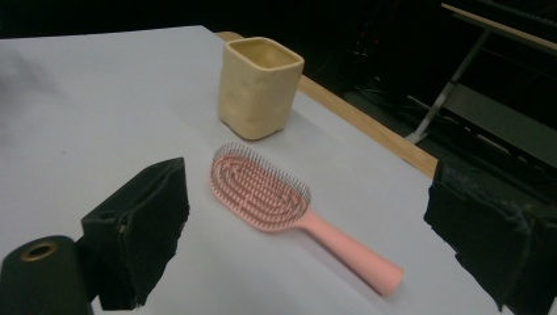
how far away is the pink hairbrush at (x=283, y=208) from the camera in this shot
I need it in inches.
Estimated at 12.0 in.
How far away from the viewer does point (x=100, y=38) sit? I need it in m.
0.522 m.
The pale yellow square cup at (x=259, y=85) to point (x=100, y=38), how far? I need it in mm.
roughly 383 mm
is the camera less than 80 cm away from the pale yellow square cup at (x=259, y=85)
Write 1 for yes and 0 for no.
1
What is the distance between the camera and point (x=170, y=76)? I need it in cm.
Roughly 47.7 cm.
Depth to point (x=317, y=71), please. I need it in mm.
I'd say 1754 mm.
